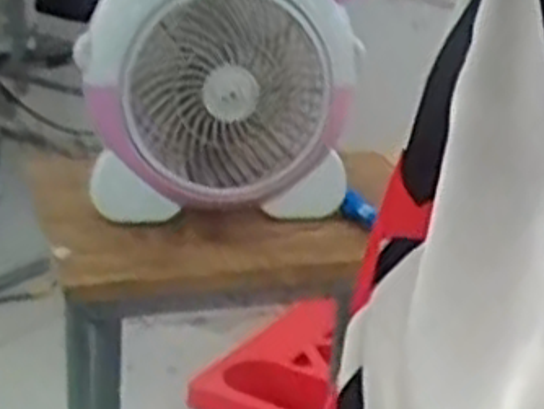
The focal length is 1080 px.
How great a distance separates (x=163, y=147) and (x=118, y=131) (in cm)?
4.7

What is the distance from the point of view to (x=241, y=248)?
0.98m

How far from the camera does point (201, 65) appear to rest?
0.98 metres

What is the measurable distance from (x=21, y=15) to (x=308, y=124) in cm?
94.9

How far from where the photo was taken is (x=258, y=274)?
0.96 meters

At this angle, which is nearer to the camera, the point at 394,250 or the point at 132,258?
the point at 394,250

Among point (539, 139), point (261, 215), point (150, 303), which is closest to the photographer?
point (539, 139)

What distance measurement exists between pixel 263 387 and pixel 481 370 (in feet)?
4.23

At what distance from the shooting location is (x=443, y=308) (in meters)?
0.27

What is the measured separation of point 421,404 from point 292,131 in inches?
30.28

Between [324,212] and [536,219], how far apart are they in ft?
2.61

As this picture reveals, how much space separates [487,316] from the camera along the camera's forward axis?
10.47 inches

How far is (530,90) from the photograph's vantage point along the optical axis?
0.27m

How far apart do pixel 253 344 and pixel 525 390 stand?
1352 millimetres

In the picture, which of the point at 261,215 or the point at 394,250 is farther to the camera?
the point at 261,215

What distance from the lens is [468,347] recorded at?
0.874 ft

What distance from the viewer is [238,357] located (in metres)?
1.58

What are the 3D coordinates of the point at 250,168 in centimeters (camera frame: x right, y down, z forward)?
(-2.1, -3.4, 102.4)

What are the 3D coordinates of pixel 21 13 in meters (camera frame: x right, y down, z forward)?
(-0.424, -0.323, 1.846)

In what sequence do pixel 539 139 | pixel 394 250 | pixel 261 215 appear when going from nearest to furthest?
pixel 539 139
pixel 394 250
pixel 261 215

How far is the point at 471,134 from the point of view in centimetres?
27.0

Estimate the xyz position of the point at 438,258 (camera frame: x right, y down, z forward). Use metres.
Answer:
(0.042, 0.013, 0.272)

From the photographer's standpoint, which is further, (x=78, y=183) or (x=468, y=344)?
(x=78, y=183)
